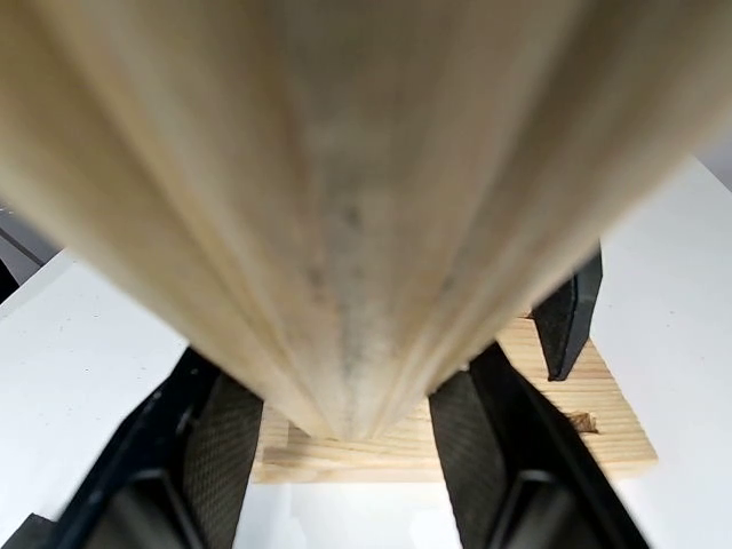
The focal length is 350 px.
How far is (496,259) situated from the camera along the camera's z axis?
56mm

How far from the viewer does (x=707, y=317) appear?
11.39 inches

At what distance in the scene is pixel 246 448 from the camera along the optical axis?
0.252ft

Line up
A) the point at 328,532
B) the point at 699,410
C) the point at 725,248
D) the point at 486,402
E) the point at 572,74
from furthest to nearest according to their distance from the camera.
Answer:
the point at 725,248 → the point at 699,410 → the point at 328,532 → the point at 486,402 → the point at 572,74

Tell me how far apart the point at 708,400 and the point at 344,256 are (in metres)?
0.318

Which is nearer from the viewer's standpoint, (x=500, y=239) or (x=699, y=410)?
(x=500, y=239)

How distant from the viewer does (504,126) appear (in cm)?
4.2

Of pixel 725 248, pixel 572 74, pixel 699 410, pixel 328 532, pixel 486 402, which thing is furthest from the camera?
pixel 725 248

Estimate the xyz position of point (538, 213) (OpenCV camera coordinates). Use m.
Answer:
(0.027, -0.012, 0.052)

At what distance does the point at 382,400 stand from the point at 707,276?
410mm

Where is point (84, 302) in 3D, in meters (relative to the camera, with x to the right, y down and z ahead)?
(-0.189, 0.005, 0.238)

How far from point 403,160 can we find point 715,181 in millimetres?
645

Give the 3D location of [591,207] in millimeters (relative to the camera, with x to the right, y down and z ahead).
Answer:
(37, -14, 55)

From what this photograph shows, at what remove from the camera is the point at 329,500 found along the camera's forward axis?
0.564 ft

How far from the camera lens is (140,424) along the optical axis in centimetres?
6.1

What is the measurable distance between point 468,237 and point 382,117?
0.021m

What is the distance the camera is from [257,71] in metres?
0.038

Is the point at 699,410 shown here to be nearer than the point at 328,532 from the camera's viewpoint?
No

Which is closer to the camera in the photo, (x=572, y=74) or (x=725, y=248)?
(x=572, y=74)

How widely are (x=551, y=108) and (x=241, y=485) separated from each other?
0.086 m

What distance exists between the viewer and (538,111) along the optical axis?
0.138 feet

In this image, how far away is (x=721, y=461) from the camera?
210mm
